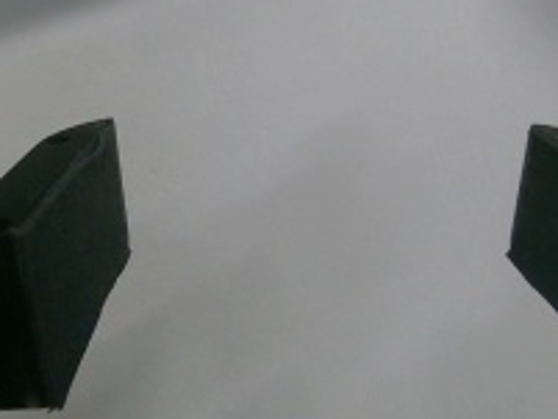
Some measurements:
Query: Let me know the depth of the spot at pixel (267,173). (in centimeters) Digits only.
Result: 16.9
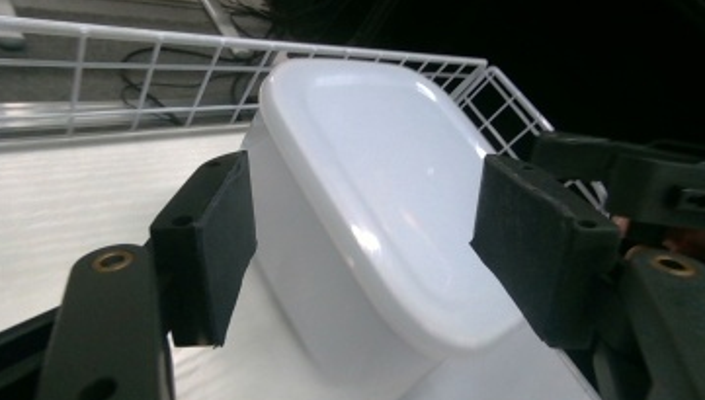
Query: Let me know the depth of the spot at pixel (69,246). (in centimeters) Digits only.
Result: 32.9
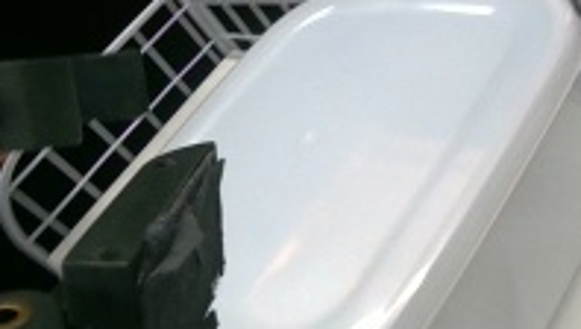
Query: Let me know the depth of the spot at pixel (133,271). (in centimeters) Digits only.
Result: 7.2
